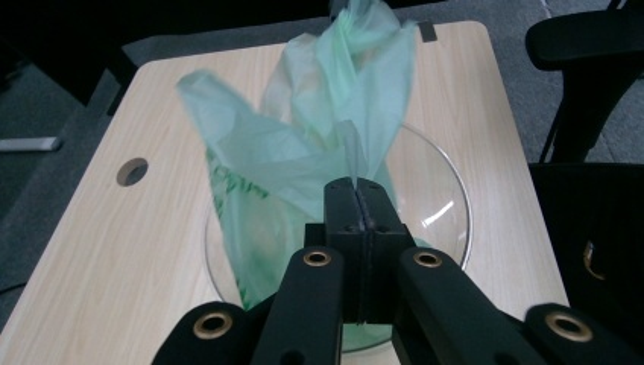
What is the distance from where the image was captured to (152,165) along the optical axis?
476mm

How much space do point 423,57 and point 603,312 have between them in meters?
0.386

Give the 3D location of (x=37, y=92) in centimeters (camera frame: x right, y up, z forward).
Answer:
(-167.7, 53.4, 192.5)

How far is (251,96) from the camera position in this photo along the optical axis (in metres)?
0.511

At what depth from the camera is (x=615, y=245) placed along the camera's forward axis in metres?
0.390

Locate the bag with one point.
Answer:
[304,143]

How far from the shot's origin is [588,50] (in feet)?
1.332

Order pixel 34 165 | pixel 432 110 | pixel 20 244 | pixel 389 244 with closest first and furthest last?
pixel 389 244 → pixel 432 110 → pixel 20 244 → pixel 34 165

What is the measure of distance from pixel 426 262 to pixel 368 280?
1.6cm

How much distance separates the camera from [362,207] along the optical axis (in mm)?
95

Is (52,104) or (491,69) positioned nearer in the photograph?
(491,69)

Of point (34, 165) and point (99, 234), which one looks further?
point (34, 165)

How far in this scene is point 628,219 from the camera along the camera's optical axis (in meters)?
0.393

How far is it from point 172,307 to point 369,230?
0.351 metres

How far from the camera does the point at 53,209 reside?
1.426m

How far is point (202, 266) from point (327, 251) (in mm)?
343

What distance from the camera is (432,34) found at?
50.3 cm

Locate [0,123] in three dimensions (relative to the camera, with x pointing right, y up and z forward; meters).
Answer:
(-1.793, 0.328, 1.829)
